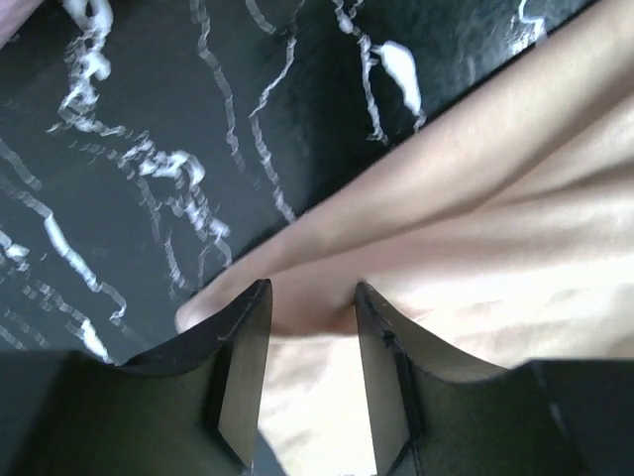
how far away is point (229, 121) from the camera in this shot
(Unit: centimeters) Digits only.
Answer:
15.9
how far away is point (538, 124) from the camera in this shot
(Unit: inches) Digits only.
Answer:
5.1
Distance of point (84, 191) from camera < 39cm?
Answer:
Yes.
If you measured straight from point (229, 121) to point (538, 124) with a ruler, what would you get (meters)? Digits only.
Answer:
0.115
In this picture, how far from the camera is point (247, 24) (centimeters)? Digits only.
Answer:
14.0
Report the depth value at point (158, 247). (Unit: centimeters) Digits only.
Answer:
19.9
